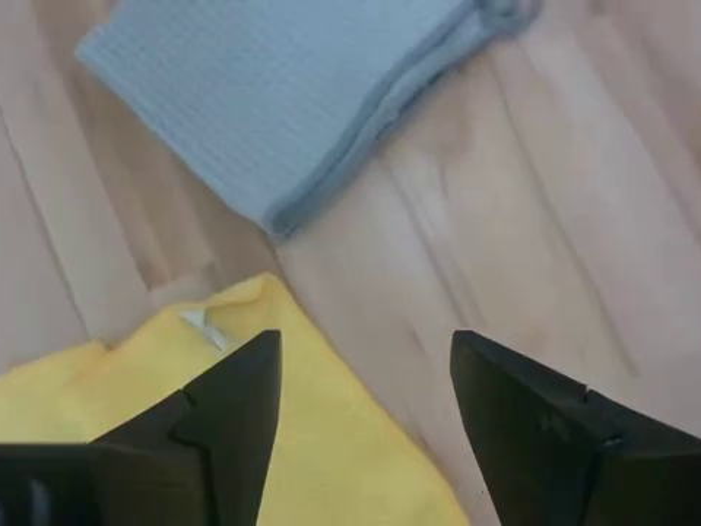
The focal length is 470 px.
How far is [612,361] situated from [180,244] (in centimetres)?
24.8

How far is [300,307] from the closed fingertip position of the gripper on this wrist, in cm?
16.2

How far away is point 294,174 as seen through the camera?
27.5cm

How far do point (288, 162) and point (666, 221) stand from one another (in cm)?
21.0

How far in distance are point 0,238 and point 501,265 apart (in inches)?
11.88

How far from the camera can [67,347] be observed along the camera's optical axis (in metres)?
0.272

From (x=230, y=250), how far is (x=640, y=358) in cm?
23.1

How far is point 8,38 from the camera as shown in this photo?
29.4cm

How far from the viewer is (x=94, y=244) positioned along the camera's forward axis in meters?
0.278

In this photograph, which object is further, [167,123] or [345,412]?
[167,123]

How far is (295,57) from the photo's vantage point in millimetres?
283

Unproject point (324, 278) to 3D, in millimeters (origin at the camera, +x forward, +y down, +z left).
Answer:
(269, 9, 15)

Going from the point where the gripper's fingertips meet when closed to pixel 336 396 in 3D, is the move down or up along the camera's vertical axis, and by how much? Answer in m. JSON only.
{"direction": "down", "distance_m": 0.054}

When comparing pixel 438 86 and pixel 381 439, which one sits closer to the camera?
pixel 381 439

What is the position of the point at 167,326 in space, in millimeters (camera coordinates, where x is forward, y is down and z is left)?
(269, 37, 107)

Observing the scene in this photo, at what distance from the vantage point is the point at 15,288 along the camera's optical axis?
0.911 ft

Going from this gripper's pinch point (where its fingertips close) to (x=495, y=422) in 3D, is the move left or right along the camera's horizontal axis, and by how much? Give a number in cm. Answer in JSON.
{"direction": "right", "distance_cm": 2.2}

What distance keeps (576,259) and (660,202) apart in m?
0.055

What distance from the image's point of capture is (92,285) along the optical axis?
27.5 cm

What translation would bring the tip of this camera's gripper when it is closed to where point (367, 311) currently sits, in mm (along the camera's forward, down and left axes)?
(157, 8, -5)

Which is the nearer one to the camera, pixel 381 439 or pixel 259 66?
pixel 381 439

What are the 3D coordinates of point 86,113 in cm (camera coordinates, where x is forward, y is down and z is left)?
(28.6, -9.4, 16.5)

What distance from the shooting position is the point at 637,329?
0.851ft

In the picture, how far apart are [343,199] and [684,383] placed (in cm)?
20.4

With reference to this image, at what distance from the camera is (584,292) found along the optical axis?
0.262m
